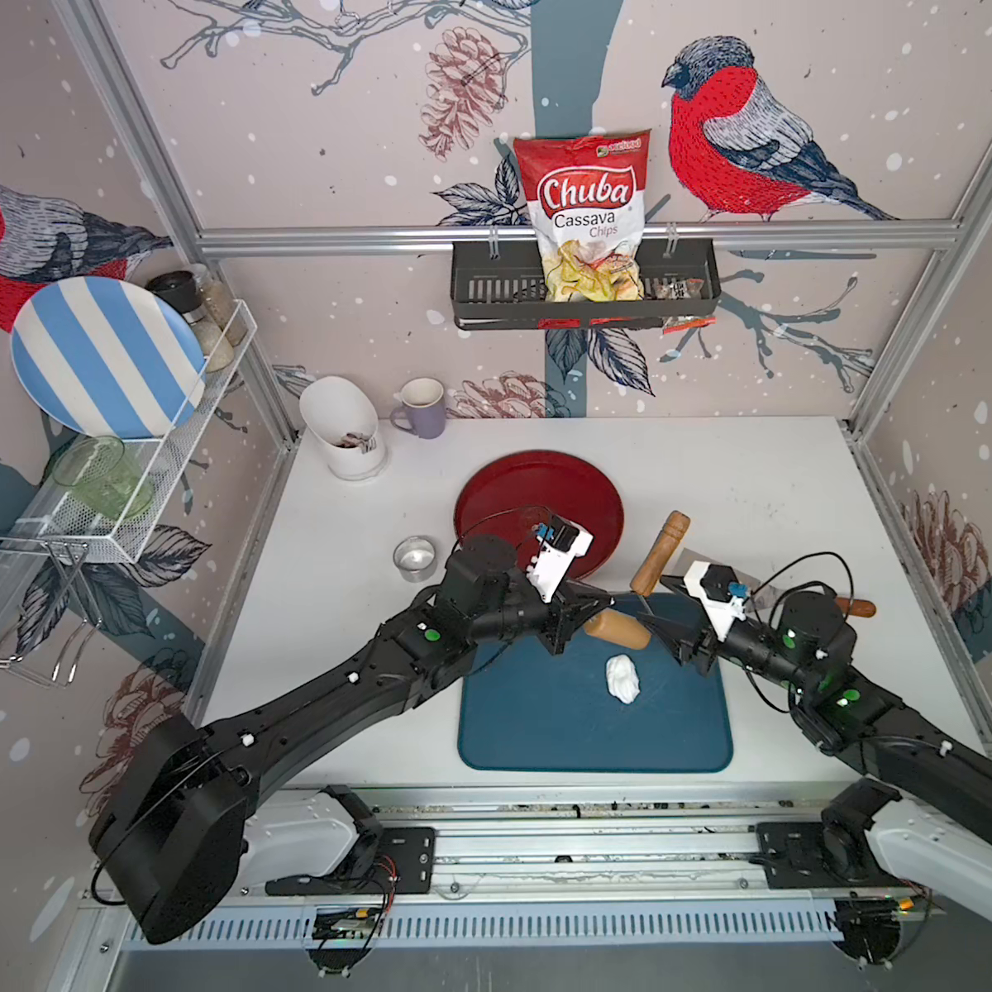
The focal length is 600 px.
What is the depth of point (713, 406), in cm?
126.5
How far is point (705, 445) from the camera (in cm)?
120.9
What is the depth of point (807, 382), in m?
1.23
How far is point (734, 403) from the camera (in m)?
1.25
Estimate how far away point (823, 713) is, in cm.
61.0
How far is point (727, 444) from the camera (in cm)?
121.1
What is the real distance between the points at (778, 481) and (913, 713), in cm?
61.3
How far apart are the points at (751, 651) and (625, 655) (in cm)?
26.1
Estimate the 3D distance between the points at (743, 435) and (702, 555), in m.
0.33
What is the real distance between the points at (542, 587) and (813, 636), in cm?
29.0
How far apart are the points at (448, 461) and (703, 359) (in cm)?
54.4
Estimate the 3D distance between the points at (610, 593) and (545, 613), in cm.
11.3
